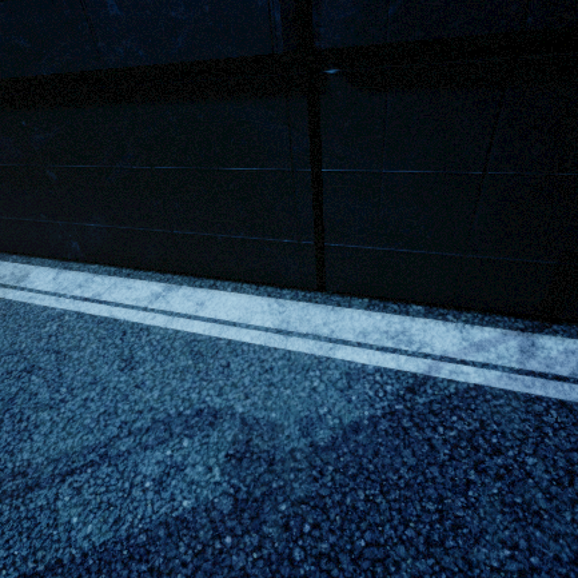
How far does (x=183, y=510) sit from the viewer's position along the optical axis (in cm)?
296

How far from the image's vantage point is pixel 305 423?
3.49 meters

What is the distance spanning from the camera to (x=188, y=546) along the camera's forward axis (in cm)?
276

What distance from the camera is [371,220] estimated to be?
4.04 metres

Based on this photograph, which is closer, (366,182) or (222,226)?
(366,182)

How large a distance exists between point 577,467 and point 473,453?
647 mm

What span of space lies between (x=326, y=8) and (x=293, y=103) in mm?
734

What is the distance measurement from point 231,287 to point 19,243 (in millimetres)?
3377

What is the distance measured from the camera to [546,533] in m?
2.76

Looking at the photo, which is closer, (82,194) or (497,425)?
(497,425)

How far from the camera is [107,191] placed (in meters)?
4.74

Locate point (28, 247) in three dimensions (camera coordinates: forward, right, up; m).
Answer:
(5.84, -3.75, 0.58)

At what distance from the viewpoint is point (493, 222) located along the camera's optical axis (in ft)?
12.3

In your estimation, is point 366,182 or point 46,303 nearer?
point 366,182

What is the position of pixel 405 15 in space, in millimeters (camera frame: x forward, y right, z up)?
(2873, 675, 1629)

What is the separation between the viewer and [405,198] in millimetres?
3818

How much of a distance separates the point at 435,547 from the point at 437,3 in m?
3.32

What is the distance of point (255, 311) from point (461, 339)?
6.62 ft

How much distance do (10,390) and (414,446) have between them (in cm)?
388

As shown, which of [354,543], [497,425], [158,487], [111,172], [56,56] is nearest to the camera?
[354,543]

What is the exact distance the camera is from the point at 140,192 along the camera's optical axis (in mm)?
4607

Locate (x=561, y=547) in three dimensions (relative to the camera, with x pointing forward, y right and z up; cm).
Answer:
(269, 166, -161)

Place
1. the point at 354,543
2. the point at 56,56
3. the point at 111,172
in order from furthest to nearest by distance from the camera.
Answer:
the point at 111,172
the point at 56,56
the point at 354,543
